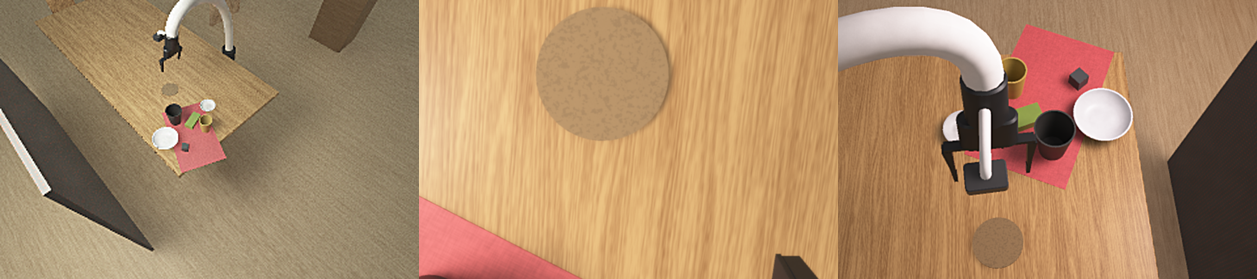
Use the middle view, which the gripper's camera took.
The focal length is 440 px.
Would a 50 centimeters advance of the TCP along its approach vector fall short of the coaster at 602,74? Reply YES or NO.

NO

